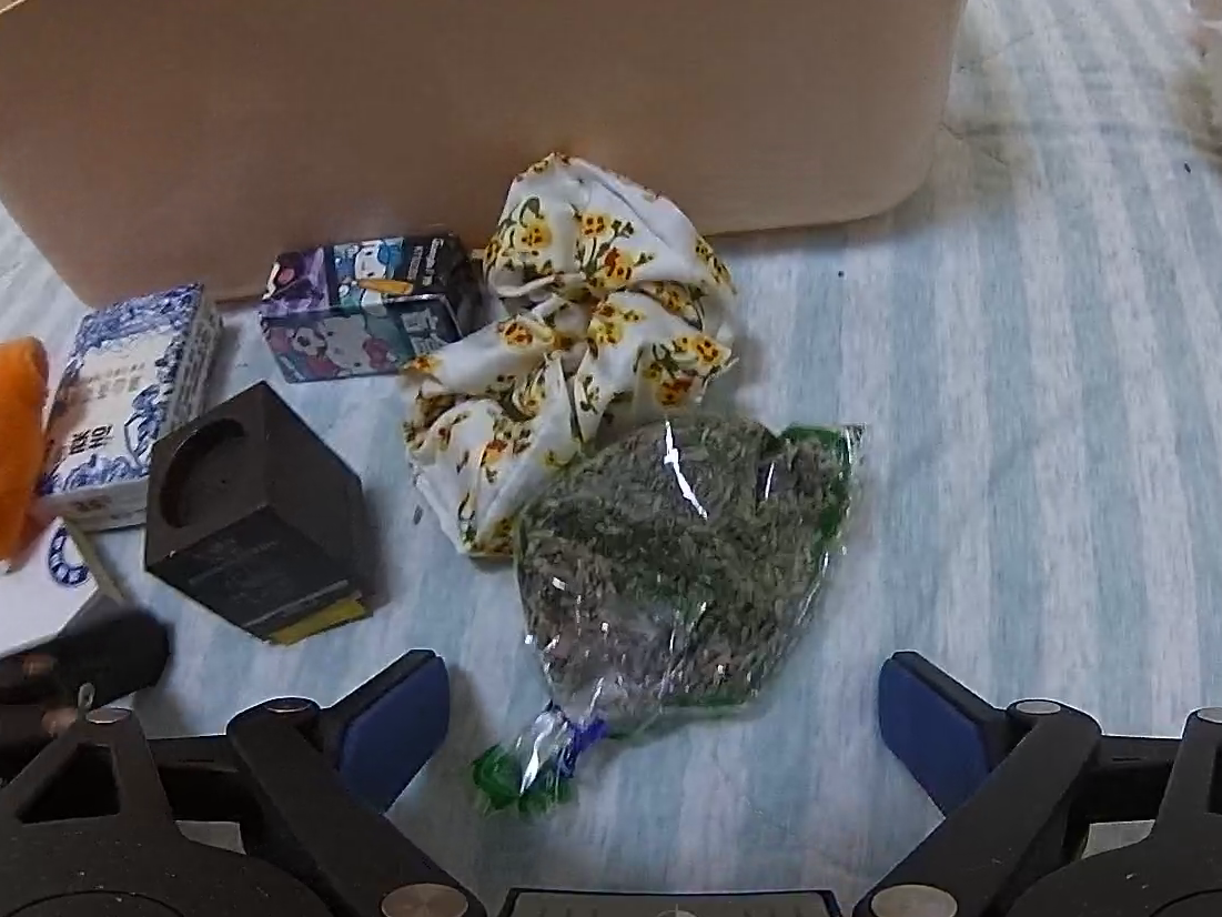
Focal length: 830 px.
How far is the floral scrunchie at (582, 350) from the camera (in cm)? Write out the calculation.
True span ≈ 7.8 cm
Edges: (409, 452), (691, 221)
Span in pixels = √((691 − 409)² + (452 − 221)²) = 365 px
Depth = focal length × true span / span in pixels = 830 × 7.8 / 365 = 17.7 cm
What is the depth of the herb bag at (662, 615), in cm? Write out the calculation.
True span ≈ 5.1 cm
Edges: (520, 590), (793, 639)
Span in pixels = √((793 − 520)² + (639 − 590)²) = 277 px
Depth = focal length × true span / span in pixels = 830 × 5.1 / 277 = 15.3 cm
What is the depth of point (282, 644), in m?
0.166
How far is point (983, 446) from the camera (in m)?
0.180
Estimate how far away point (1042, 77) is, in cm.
25.6
